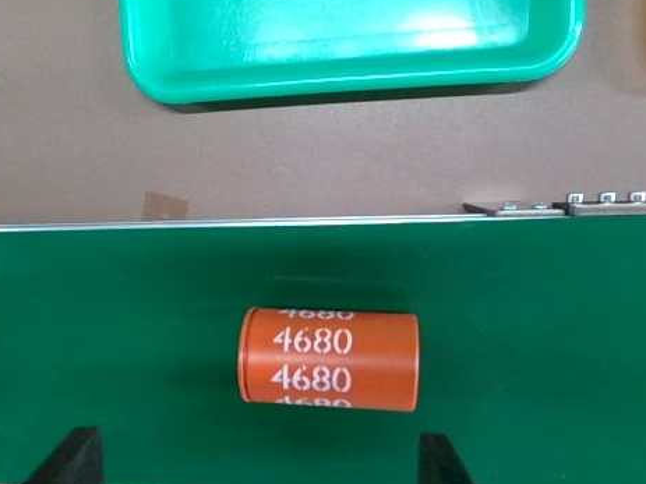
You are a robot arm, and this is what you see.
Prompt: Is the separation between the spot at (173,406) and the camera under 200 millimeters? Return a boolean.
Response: false

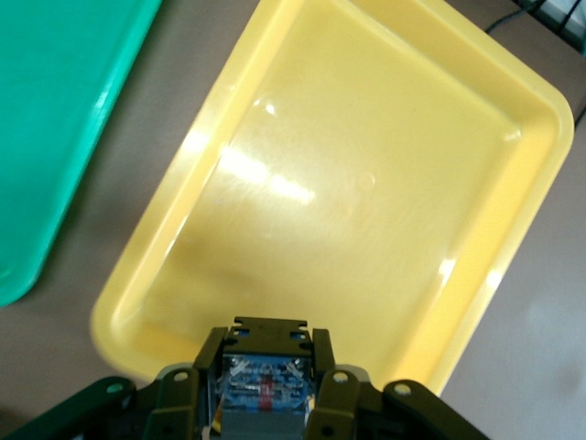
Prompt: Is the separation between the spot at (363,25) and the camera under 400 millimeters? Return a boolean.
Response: true

